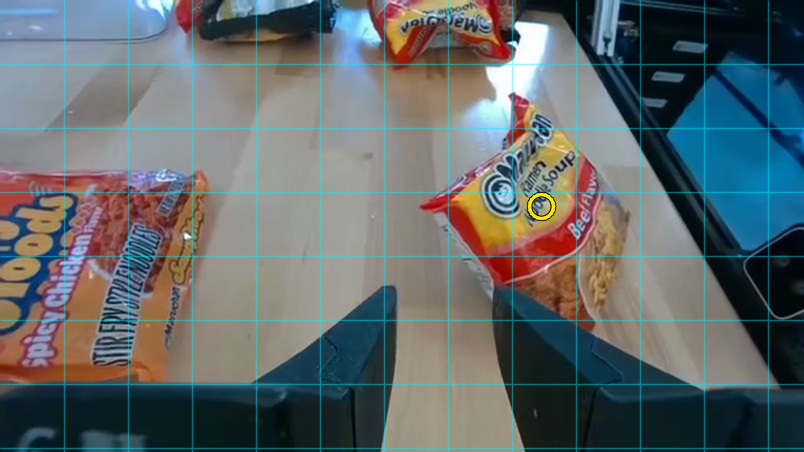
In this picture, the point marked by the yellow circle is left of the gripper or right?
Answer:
right
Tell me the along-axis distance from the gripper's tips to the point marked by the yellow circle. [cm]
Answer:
11.1 cm
